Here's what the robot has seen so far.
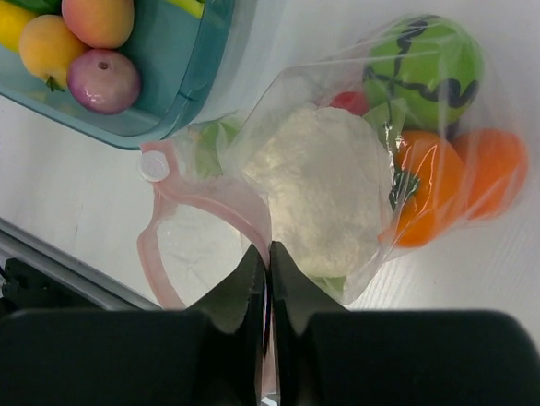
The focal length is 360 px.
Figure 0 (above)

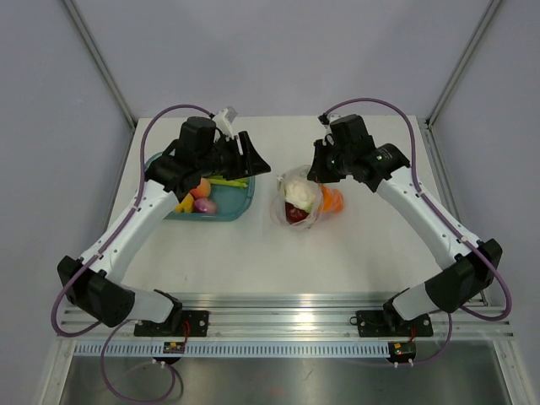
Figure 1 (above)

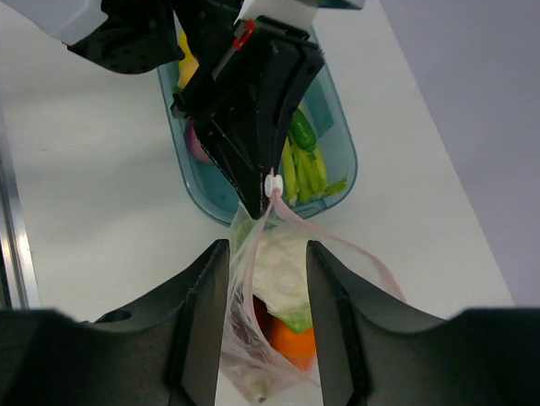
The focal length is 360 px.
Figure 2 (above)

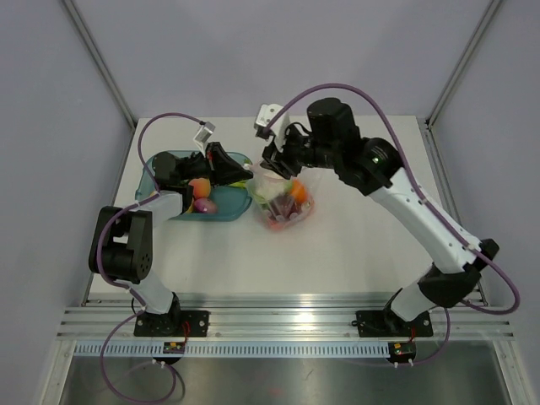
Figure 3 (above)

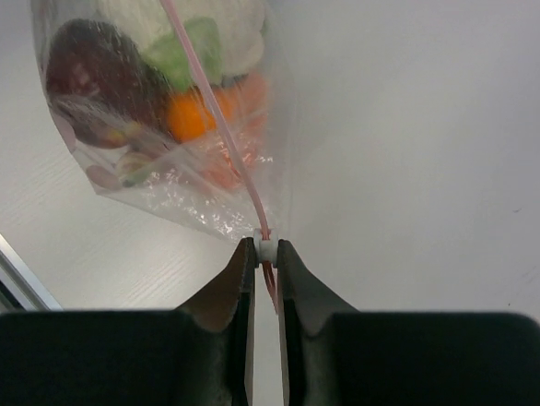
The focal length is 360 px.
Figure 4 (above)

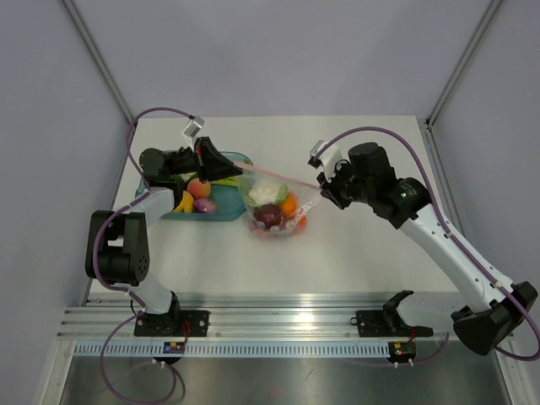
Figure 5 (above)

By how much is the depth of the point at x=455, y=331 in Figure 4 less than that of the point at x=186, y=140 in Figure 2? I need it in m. 0.455
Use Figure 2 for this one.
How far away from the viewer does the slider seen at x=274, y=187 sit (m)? 0.258
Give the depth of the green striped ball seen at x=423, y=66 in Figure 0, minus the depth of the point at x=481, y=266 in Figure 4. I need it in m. -0.212
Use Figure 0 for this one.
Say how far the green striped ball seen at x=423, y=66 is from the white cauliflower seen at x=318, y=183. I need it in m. 0.108
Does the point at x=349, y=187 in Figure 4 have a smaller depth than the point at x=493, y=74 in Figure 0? no
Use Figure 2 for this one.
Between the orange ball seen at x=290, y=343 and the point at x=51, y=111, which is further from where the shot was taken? point at x=51, y=111
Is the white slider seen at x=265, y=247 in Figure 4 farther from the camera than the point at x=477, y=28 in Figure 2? no
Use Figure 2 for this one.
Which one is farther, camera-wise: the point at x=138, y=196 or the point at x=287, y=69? point at x=138, y=196
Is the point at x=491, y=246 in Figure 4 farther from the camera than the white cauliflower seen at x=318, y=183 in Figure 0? yes
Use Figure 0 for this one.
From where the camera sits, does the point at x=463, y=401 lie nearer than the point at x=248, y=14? yes
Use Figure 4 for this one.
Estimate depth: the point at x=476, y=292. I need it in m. 0.438
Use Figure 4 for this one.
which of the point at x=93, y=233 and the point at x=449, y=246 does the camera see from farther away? point at x=449, y=246
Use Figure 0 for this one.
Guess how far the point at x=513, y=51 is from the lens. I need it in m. 0.310
